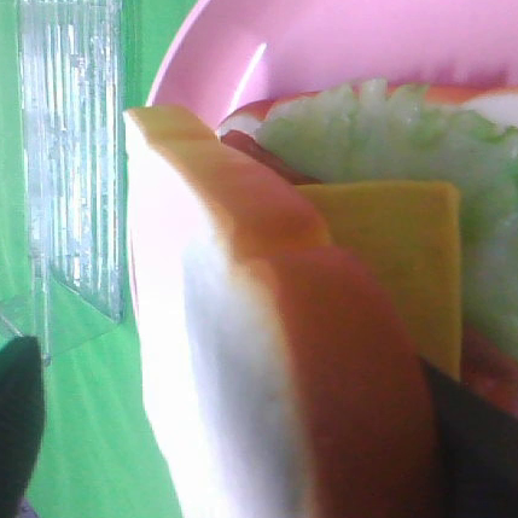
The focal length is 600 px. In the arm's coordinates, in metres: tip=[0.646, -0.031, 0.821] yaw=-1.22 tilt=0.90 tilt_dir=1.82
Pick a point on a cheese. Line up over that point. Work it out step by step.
Cheese: at (397, 223)
Where the gripper would land: (400, 276)
Gap right in the image ≈ 0.021 m
Gap up in the image ≈ 0.029 m
Image right, in the arm's axes = (cos(yaw), sin(yaw)) = (cos(-1.22), sin(-1.22)) = (0.344, -0.939)
Image up, in the arm's axes = (-sin(yaw), cos(yaw)) = (0.939, 0.344)
Move = gap right * image right + gap up * image up = 0.021 * (0.344, -0.939) + 0.029 * (0.939, 0.344) = (0.034, -0.010) m
Goal = tip + move = (0.646, -0.031) + (0.034, -0.010) = (0.680, -0.041) m
Distance to move = sqrt(0.034^2 + (-0.010)^2) = 0.035 m
Already lined up (within 0.02 m)? 0.035 >= 0.02, so no
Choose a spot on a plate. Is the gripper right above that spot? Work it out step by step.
Plate: at (308, 18)
Where the gripper would land: (400, 276)
Gap right in the image ≈ -0.038 m
Gap up in the image ≈ 0.069 m
Image right, in the arm's axes = (cos(yaw), sin(yaw)) = (cos(-1.22), sin(-1.22)) = (0.344, -0.939)
Image up, in the arm's axes = (-sin(yaw), cos(yaw)) = (0.939, 0.344)
Move = gap right * image right + gap up * image up = -0.038 * (0.344, -0.939) + 0.069 * (0.939, 0.344) = (0.052, 0.059) m
Goal = tip + move = (0.646, -0.031) + (0.052, 0.059) = (0.698, 0.028) m
Distance to move = sqrt(0.052^2 + 0.059^2) = 0.079 m
Lined up (within 0.02 m)? 0.079 >= 0.02, so no
